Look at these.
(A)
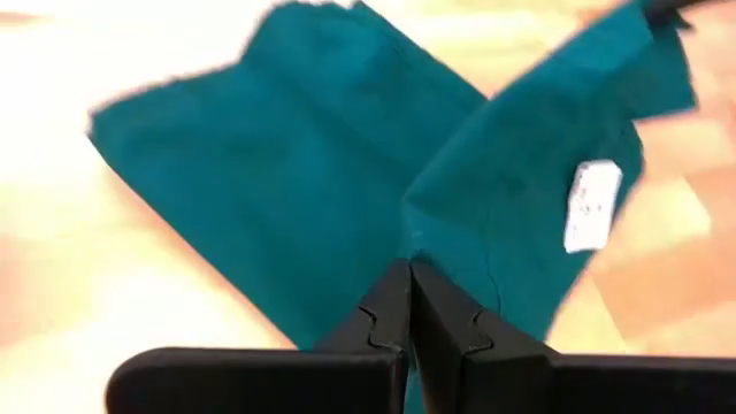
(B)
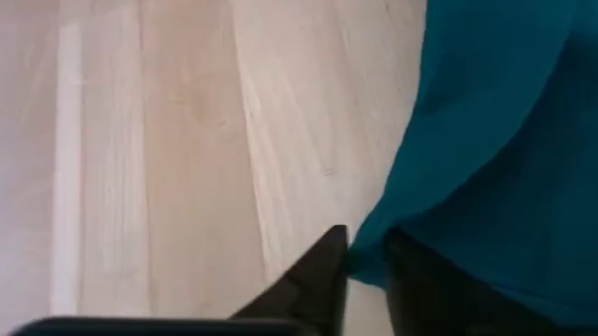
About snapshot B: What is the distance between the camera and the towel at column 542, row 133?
0.128 meters
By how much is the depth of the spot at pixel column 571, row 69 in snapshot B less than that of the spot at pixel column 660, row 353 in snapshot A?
0.107 meters
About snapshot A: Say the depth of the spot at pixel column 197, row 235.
0.202 meters
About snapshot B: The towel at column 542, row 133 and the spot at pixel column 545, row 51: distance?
0.031 meters
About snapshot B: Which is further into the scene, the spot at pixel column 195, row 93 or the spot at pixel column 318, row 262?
the spot at pixel column 195, row 93
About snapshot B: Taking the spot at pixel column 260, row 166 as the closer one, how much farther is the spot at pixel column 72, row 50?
0.047 meters
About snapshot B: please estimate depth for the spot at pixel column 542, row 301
0.115 meters
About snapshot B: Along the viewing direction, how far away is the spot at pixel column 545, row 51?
0.134 meters
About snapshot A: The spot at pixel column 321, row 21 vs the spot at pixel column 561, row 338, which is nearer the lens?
the spot at pixel column 561, row 338
